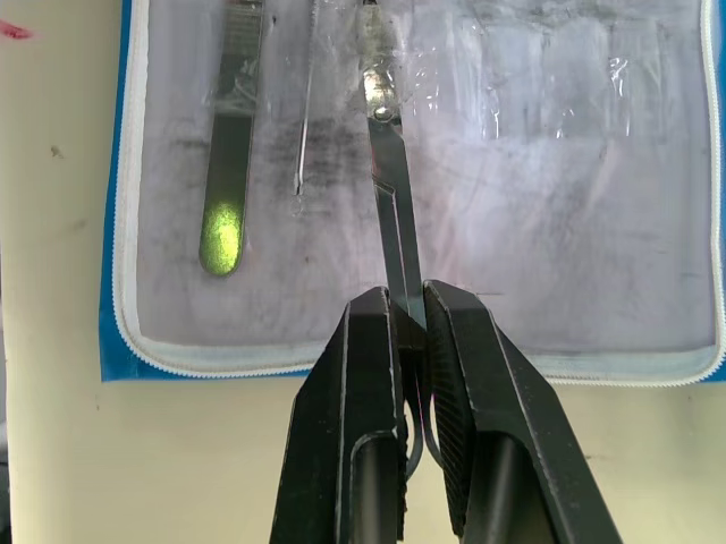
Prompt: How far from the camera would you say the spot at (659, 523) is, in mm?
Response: 150

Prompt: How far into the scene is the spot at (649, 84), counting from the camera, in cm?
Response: 14.2

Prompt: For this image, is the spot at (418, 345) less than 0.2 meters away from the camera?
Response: Yes.

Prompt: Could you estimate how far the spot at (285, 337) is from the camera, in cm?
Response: 12.5

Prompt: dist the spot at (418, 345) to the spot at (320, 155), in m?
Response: 0.065

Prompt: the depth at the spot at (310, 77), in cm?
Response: 12.7

